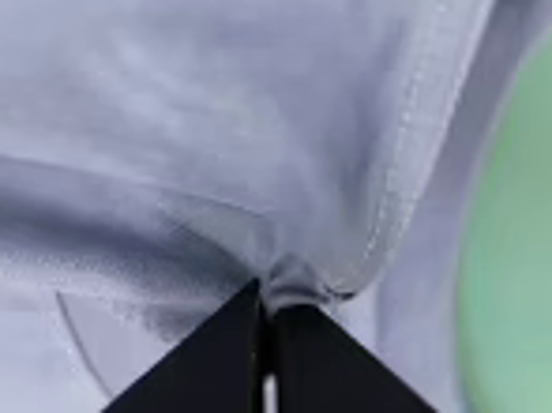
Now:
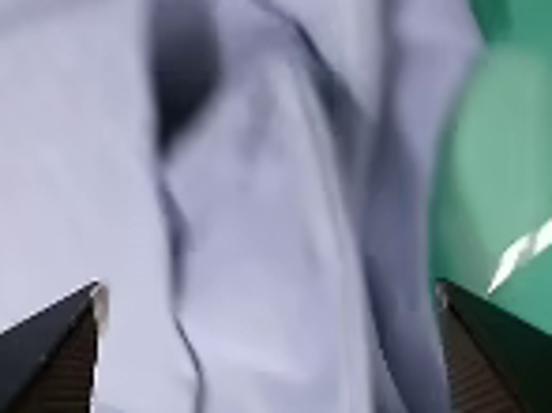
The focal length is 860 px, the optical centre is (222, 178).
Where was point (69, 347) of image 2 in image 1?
on the gripper
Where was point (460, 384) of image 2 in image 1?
on the gripper
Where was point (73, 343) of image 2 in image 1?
on the gripper
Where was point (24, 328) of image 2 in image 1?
on the gripper
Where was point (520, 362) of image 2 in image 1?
on the gripper
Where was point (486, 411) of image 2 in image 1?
on the gripper
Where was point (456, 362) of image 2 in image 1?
on the gripper
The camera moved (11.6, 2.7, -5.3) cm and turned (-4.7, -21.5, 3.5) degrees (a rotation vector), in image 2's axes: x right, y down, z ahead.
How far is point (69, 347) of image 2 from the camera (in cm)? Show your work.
Same point in image 1: it moves with the camera, so can't triangulate
Estimated depth ≈ 14.5 cm
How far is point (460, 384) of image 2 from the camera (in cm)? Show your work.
Same point in image 1: it moves with the camera, so can't triangulate
Estimated depth ≈ 15.2 cm
